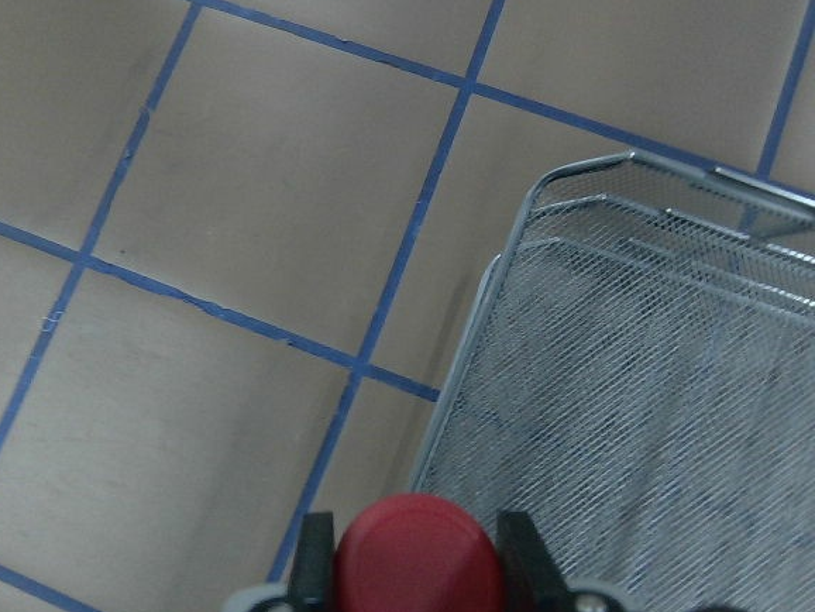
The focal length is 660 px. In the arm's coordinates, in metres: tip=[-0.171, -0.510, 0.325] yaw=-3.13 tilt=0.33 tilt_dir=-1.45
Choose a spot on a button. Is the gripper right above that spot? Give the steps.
Button: pixel (416, 581)
Going straight down, the gripper lands at: (414, 552)
Gap right in the image ~ -0.001 m
Gap up in the image ~ -0.003 m
Image right, in the arm's axes = (cos(yaw), sin(yaw)) = (cos(-3.13), sin(-3.13)) = (-1.000, -0.012)
Image up, in the arm's axes = (-sin(yaw), cos(yaw)) = (0.012, -1.000)
Move = gap right * image right + gap up * image up = -0.001 * (-1.000, -0.012) + (-0.003) * (0.012, -1.000) = (0.001, 0.003) m
Goal = tip + move = (-0.171, -0.510) + (0.001, 0.003) = (-0.170, -0.507) m
Distance to move = sqrt(0.001**2 + 0.003**2) = 0.003 m
Lined up (within 0.02 m)? 0.003 < 0.02, so yes
